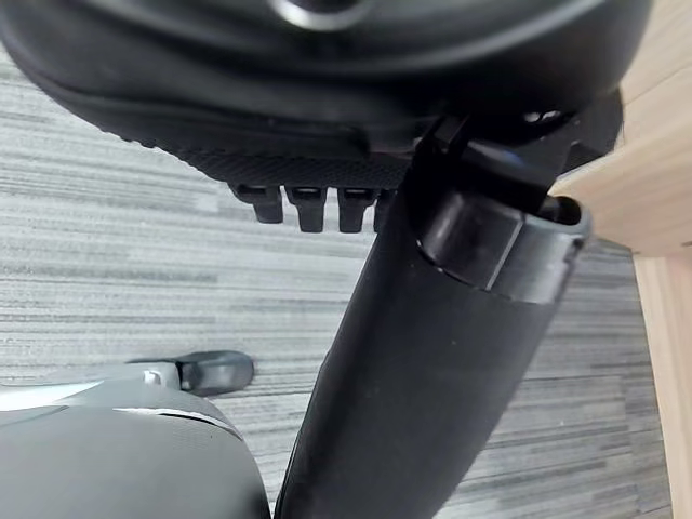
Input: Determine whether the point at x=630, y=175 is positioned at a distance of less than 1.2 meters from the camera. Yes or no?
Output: Yes.
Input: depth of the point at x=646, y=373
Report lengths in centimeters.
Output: The point at x=646, y=373 sits about 85.6 centimeters away.
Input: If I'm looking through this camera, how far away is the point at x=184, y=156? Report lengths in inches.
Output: Looks like 2.8 inches.
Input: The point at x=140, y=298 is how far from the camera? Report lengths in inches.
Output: 20.9 inches from the camera.
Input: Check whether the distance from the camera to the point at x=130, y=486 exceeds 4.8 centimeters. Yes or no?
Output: Yes.
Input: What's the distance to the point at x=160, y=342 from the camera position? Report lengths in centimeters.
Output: About 53.0 centimeters.
